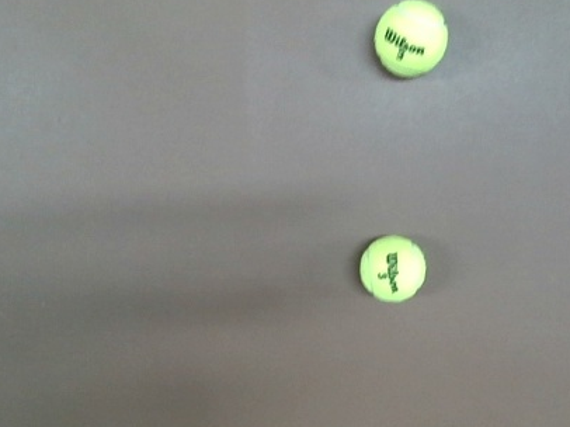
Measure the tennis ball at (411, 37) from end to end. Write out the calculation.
Real size: about 6.8 cm
Edges: (378, 55), (444, 21)
Apparent size = sqrt((444 - 378)^2 + (55 - 21)^2) = 74 px
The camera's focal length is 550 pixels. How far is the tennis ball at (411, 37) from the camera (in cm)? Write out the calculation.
Depth = focal length * real size / apparent size = 550 * 6.8 / 74 = 50.5 cm
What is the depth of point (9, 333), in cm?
63.9
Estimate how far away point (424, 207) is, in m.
0.594
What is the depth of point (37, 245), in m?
0.612
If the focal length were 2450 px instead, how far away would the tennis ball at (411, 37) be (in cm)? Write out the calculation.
Depth = focal length * real size / apparent size = 2450 * 6.8 / 74 = 225.1 cm
